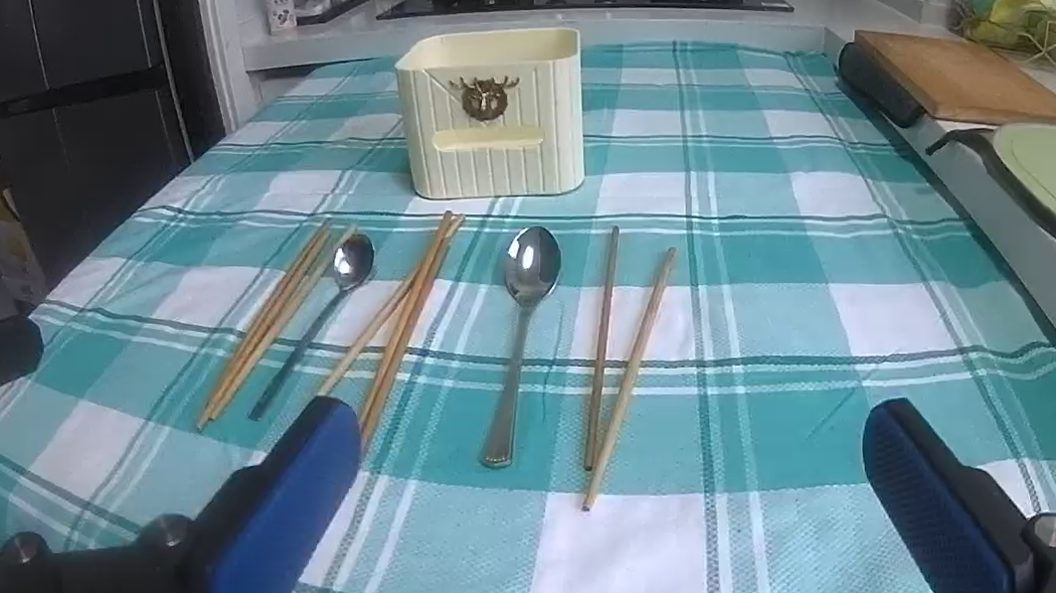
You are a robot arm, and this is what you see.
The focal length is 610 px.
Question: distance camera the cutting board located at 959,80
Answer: 59.6 cm

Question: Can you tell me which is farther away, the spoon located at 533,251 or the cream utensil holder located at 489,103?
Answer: the cream utensil holder

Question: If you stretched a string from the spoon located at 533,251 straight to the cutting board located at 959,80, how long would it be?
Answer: 51.0 cm

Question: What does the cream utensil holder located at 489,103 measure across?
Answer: 15.4 cm

